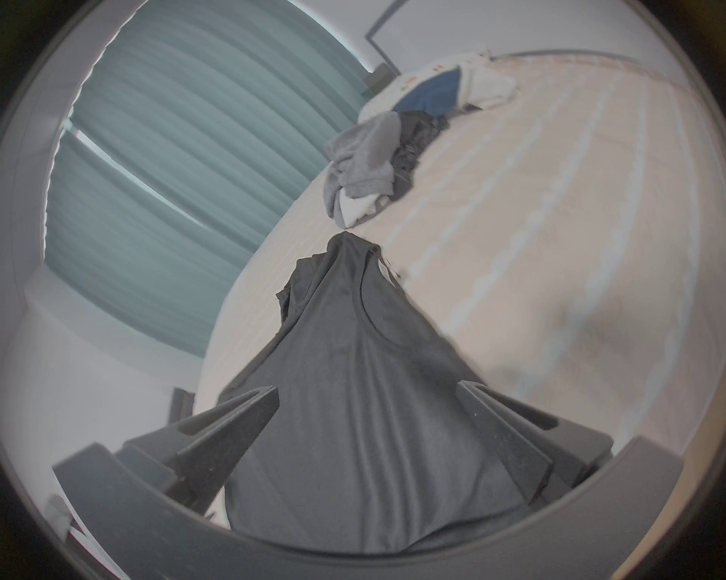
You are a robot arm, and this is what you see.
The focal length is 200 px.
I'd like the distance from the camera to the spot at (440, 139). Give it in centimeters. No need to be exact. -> ~32 centimeters
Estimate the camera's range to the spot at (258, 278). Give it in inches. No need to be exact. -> ~29 inches
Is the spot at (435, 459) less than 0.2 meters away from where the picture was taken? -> yes
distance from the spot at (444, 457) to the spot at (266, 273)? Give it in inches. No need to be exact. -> ~28 inches
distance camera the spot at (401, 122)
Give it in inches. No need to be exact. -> ~12 inches
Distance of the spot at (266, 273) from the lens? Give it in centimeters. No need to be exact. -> ~67 centimeters
